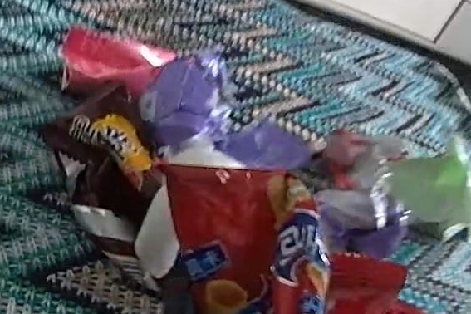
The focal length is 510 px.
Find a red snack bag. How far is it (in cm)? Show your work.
Position in the image: (249, 242)
Edge pixels: (193, 295), (328, 280)
Span in pixels = √((328 − 193)² + (295 − 280)²) = 136 px
Actual span ≈ 2.9 cm
Distance = focal length × actual span / span in pixels = 510 × 2.9 / 136 = 10.9 cm
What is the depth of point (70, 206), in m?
0.211
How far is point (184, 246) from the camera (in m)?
0.111
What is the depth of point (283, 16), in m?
0.446
